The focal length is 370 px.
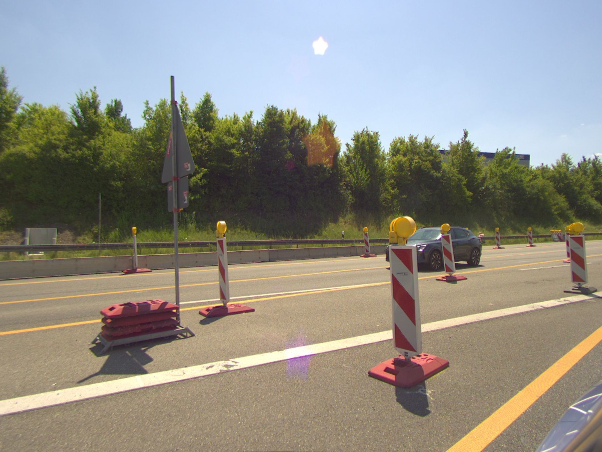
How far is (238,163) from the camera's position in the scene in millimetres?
30506

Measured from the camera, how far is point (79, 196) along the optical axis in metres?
24.2

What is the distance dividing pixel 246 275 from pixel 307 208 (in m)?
22.7

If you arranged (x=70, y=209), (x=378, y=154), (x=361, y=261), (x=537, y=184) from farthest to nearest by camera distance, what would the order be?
(x=537, y=184) → (x=378, y=154) → (x=70, y=209) → (x=361, y=261)

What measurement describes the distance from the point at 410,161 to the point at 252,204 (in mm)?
21101

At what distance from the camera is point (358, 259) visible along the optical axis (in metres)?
17.3

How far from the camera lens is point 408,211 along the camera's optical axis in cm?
3971

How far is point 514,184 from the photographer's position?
176 ft

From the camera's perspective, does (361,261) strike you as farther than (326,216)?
No

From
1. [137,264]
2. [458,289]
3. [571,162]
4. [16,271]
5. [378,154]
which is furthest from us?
[571,162]

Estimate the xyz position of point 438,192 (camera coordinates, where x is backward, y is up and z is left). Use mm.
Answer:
(-42507, 3644, -15307)

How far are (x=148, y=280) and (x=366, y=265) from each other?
7967 mm

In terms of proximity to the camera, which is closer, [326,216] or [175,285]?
[175,285]

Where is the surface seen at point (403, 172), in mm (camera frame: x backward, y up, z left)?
(-41194, 5566, -11075)

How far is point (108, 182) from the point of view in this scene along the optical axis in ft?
81.2

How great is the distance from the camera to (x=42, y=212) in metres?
22.8

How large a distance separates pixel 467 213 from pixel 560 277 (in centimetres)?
3555

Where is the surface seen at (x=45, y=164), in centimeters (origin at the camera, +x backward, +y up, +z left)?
(-2346, 383, 1661)

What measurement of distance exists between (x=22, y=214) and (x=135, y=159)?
24.8 ft

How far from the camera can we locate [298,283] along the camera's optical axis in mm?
9723

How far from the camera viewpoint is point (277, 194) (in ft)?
105

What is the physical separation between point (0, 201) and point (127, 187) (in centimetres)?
753
